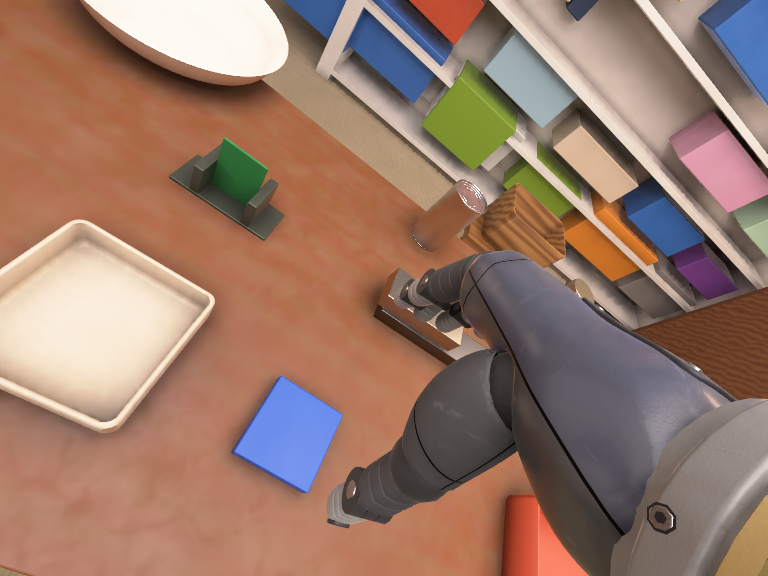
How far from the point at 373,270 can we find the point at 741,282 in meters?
3.190

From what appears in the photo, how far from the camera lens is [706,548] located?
1.83 inches

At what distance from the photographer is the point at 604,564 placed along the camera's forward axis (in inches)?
2.43

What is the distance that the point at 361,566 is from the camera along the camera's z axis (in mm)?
374

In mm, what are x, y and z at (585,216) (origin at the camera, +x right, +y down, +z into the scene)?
(1321, -469, 2277)

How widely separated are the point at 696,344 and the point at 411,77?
8.027 ft

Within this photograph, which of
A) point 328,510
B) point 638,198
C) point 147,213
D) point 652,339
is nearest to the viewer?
point 328,510

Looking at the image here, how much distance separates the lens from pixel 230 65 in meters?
0.582

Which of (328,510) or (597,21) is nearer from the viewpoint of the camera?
(328,510)

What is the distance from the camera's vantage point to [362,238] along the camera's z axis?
591 millimetres

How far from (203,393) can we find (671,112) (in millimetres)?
2721

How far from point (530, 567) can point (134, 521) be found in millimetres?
442

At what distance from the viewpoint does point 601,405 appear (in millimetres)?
68

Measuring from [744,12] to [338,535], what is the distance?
7.943ft

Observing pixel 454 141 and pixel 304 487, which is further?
pixel 454 141

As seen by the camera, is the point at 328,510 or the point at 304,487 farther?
the point at 304,487

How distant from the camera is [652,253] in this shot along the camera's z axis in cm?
240.0

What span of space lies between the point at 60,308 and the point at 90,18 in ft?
1.449

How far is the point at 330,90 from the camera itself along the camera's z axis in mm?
2109

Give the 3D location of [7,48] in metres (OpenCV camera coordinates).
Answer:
(-0.441, -0.281, 0.407)

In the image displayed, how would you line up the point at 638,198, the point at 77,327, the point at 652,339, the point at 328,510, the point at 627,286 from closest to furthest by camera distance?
the point at 328,510, the point at 77,327, the point at 638,198, the point at 652,339, the point at 627,286

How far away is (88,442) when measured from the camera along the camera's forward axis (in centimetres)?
30.0

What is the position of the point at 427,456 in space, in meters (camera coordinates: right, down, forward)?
(0.013, 0.050, 0.103)
